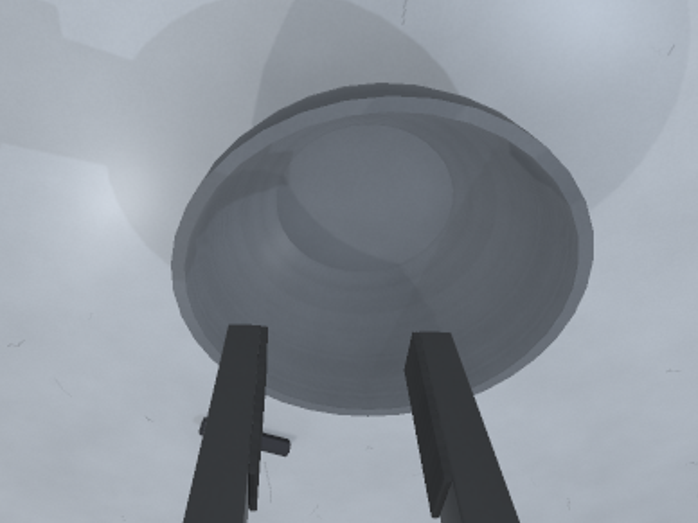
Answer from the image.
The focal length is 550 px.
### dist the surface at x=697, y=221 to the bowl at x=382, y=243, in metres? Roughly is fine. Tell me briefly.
Straight line: 0.09 m.

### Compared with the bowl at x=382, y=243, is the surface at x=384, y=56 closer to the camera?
Yes

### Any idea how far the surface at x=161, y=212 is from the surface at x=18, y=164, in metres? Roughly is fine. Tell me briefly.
About 0.04 m.

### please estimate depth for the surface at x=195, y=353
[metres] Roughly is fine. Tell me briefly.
I'd say 0.19 m.

